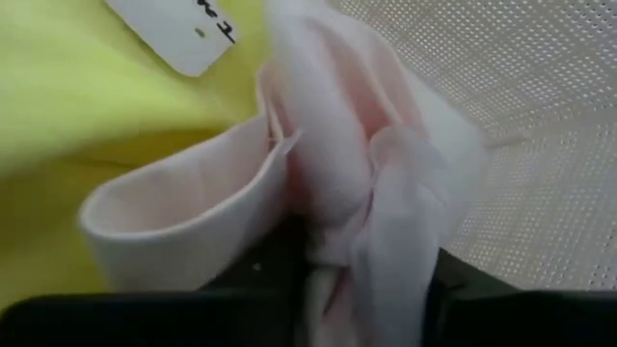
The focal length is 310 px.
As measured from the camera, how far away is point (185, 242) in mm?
75

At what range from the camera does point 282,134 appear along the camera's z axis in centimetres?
9.9

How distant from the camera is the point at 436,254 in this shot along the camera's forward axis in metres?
0.074

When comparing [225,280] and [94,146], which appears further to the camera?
[94,146]

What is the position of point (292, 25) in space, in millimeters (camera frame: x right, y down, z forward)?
(-7, -46, 96)

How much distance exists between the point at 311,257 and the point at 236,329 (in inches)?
1.97

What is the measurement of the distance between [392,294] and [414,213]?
20 mm

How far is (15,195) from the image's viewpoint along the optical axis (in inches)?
4.11

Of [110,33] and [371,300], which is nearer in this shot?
[371,300]

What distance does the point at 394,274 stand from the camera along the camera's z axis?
7.7cm

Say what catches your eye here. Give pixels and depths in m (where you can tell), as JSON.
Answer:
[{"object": "white tag", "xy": [177, 34]}, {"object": "pale pink garment", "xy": [357, 164], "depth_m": 0.088}]

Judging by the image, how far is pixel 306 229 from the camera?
0.301 feet

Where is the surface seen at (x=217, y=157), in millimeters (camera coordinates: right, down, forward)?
(-29, -5, 95)

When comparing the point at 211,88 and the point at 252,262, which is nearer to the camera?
the point at 252,262

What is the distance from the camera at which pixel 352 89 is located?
0.331ft

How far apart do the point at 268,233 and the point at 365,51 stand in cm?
6.7

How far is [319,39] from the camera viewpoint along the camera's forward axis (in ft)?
0.325

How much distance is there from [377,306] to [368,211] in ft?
0.079
